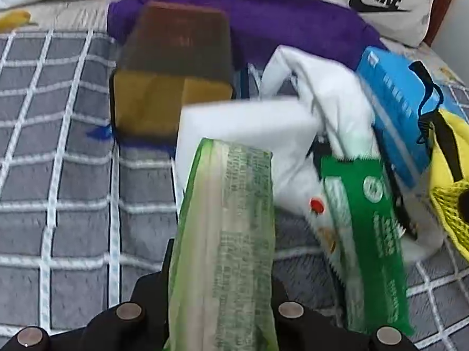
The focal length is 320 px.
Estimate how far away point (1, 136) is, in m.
0.210
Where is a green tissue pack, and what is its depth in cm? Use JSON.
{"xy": [223, 259], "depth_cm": 7.2}
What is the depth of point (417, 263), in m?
0.194
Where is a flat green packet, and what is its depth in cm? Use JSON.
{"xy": [365, 223], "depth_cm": 17.4}
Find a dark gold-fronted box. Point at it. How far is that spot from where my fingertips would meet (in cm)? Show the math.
Where the fingertips would meet: at (206, 251), depth ~ 13.1 cm
Dark gold-fronted box: at (175, 76), depth ~ 18.9 cm
Ahead = object depth - fingertip depth = 18.9 - 13.1 = 5.8 cm
Right of the fingertips ~ -1.9 cm
Down from the fingertips ~ -9.0 cm
Total distance = sqrt(ahead**2 + right**2 + down**2) = sqrt(5.8**2 + (-1.9)**2 + (-9.0)**2) = 10.9 cm
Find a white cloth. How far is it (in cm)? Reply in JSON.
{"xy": [333, 102], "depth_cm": 21.8}
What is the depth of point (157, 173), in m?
0.214
